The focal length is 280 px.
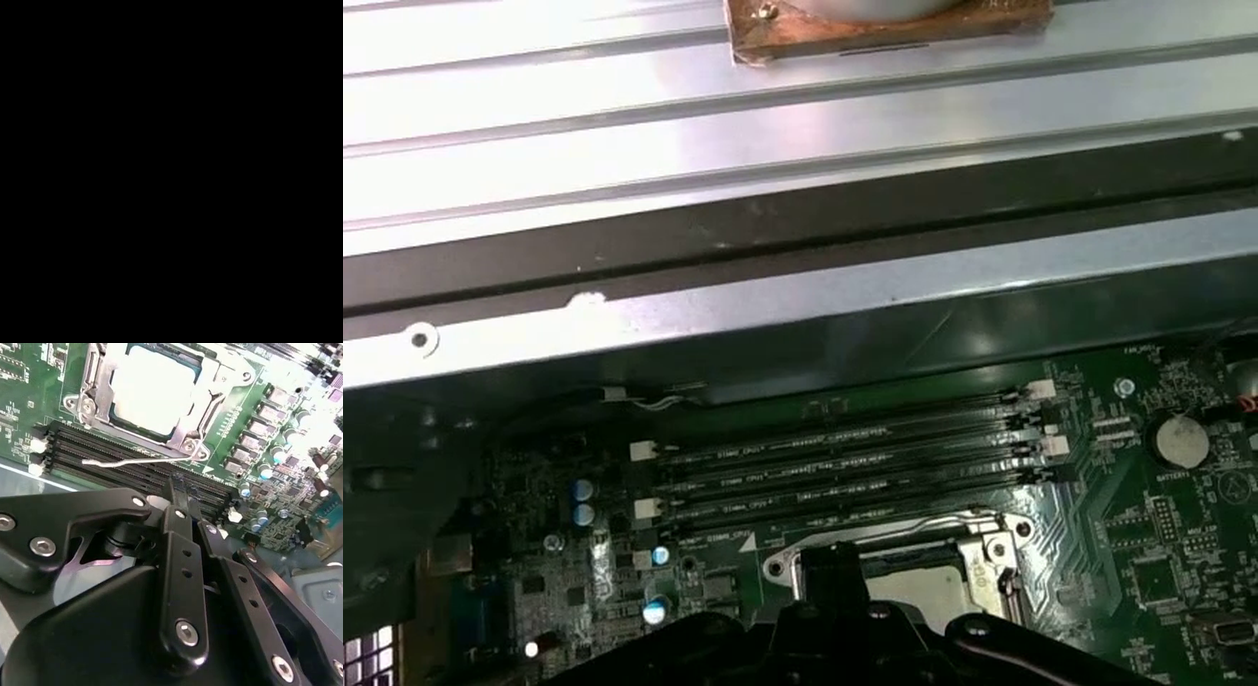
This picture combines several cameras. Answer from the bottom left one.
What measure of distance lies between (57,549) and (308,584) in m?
0.181

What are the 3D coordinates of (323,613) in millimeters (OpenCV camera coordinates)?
(94, 61, 180)

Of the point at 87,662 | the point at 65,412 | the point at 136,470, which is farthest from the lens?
the point at 136,470

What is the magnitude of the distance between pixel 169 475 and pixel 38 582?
0.504ft

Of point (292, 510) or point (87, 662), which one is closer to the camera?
point (87, 662)

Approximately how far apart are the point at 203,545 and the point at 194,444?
0.314ft

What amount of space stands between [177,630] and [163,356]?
143 millimetres

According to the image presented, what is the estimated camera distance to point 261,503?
225mm

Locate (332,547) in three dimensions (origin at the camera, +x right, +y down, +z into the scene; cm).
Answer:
(11.9, 2.5, 21.5)

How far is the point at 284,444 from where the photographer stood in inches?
7.50

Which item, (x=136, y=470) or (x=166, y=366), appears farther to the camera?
(x=136, y=470)

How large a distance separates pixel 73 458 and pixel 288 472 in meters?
0.155

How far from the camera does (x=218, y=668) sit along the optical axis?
0.218 ft

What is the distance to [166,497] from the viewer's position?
143mm

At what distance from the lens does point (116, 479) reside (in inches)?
8.46

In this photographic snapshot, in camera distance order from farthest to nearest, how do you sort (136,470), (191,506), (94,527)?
(136,470) → (191,506) → (94,527)

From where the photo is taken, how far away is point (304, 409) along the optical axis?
0.175 meters

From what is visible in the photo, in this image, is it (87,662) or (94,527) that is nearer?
(87,662)

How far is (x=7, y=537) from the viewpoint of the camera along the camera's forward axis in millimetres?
67

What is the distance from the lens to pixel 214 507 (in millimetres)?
223

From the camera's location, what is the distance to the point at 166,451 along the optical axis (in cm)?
19.7

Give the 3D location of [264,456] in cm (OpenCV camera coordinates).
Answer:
(6.4, -4.0, 19.8)

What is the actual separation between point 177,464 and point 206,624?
0.497ft
